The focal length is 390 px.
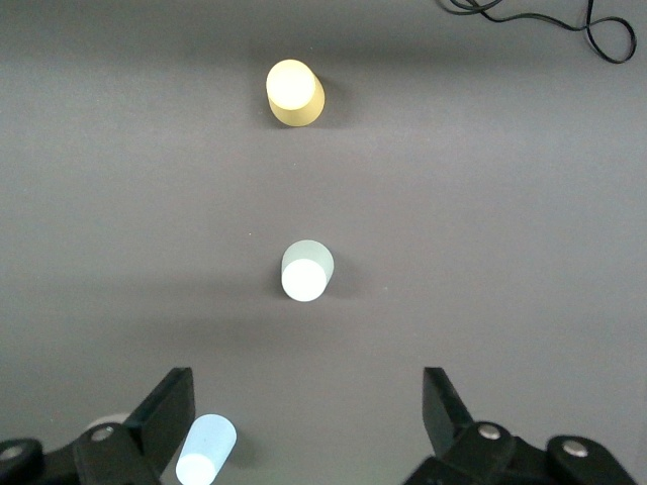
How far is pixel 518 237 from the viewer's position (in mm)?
568

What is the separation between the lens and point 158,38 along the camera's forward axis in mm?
525

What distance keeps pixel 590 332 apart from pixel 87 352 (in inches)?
30.76

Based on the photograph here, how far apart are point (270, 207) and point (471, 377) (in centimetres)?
40.6

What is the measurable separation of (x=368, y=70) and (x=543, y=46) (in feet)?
0.779

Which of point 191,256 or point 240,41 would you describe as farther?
point 191,256

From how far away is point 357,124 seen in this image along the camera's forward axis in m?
0.542

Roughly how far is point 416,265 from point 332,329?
6.30 inches

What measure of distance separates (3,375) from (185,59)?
1.866ft

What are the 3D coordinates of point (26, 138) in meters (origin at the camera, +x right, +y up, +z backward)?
(-0.425, 0.149, -0.550)

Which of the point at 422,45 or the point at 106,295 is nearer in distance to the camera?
the point at 422,45

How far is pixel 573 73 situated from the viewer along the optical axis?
0.527 meters

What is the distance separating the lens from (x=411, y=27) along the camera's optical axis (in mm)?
520

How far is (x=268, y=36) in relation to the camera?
0.523 m

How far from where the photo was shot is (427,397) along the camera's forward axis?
142mm

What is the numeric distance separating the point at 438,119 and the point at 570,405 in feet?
1.626

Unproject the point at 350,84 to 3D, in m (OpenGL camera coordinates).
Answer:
(0.033, 0.218, -0.533)

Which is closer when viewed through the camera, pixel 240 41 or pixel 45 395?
pixel 240 41

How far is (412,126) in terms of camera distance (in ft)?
1.778

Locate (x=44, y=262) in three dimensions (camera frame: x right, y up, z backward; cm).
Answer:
(-42.3, -2.7, -58.2)

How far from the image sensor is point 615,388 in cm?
61.0

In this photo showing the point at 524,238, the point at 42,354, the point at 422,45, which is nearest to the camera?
the point at 422,45

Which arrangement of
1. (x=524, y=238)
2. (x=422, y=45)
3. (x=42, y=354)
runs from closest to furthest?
(x=422, y=45)
(x=524, y=238)
(x=42, y=354)
